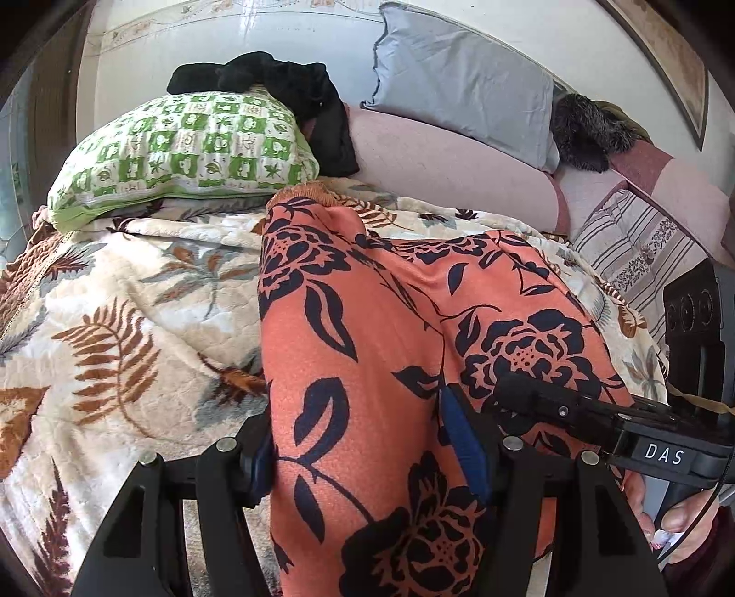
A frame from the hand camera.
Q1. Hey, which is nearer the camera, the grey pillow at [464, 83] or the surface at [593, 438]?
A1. Should be the surface at [593, 438].

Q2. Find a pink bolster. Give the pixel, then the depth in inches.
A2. [450, 170], 22.2 in

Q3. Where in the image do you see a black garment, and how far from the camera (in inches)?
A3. [275, 87], 16.2 in

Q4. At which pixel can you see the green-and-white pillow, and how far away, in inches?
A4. [183, 152], 11.8 in

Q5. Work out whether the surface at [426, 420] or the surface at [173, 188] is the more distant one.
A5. The farther one is the surface at [173, 188].

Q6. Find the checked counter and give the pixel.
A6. The camera can't see the checked counter from here.

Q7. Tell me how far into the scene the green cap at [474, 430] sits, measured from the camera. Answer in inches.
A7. This image doesn't seem to have a green cap in it.

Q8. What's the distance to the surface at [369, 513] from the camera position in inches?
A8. It's about 2.6 in away.

